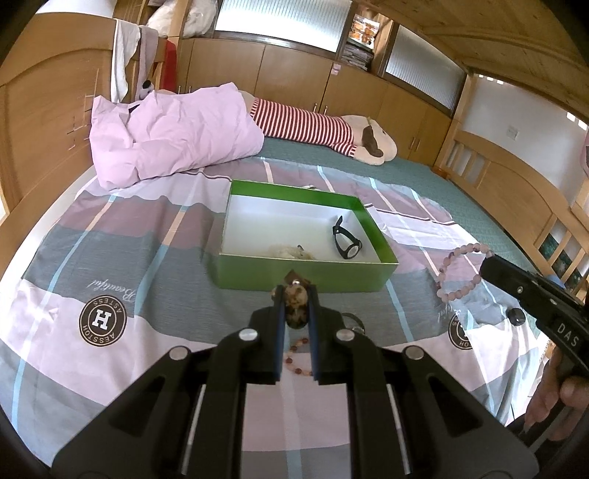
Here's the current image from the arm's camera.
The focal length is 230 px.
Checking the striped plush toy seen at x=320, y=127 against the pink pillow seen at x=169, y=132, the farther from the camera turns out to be the striped plush toy.
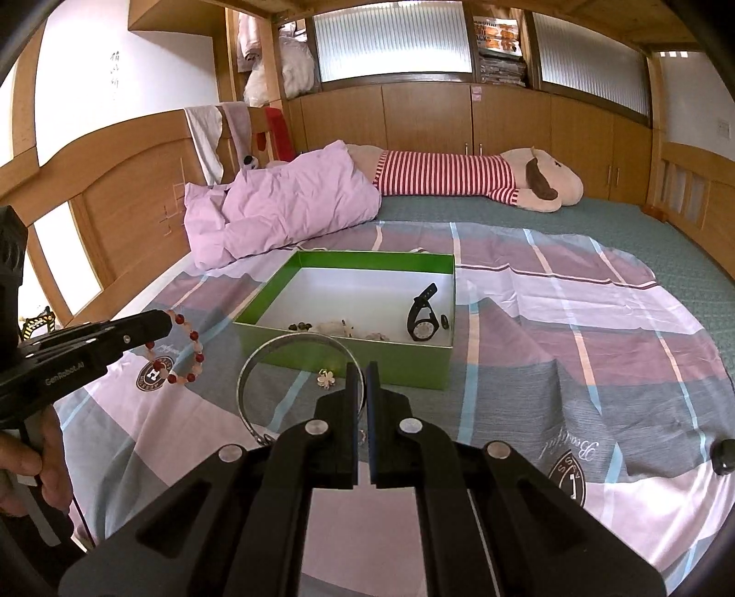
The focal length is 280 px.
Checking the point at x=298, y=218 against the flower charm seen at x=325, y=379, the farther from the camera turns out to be the point at x=298, y=218.
